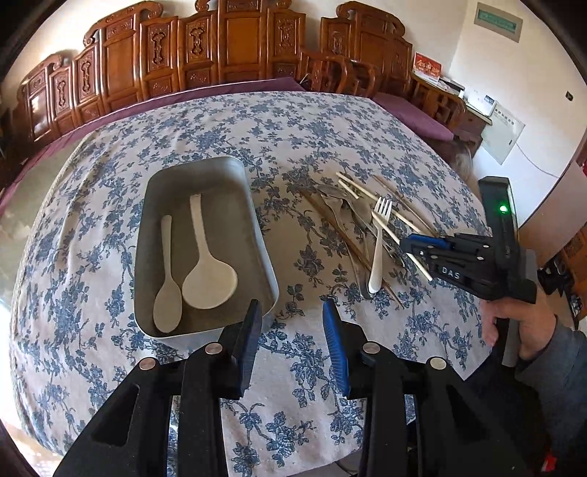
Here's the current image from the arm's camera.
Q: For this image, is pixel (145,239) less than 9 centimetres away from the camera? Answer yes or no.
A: No.
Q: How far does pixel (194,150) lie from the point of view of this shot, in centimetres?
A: Roughly 35.6 centimetres.
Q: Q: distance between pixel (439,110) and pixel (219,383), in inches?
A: Roughly 63.9 inches.
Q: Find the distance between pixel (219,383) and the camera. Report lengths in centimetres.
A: Roughly 6.6 centimetres.
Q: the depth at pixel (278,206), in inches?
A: Roughly 11.6 inches.
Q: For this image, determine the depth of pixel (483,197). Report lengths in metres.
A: Roughly 0.138 metres.
